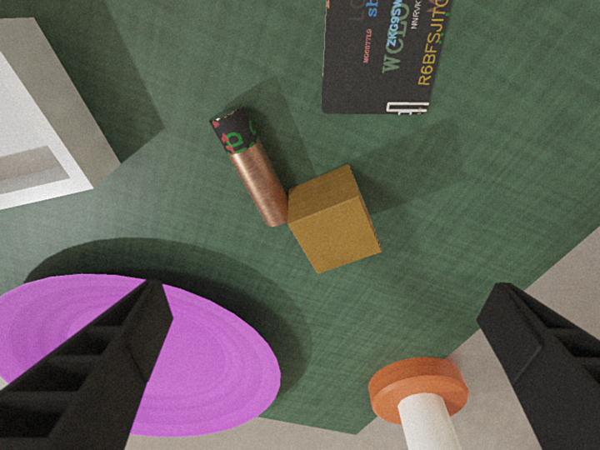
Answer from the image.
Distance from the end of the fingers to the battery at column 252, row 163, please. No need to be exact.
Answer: Approx. 87 mm
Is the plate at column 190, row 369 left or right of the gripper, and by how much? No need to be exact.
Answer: 108 mm to the left
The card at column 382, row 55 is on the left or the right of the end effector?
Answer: Right
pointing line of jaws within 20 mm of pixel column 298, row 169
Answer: Yes
